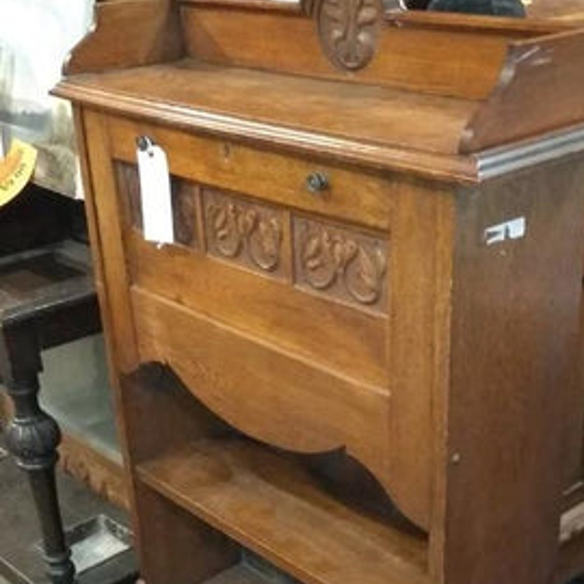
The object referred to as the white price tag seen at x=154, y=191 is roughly 0.16 metres long.
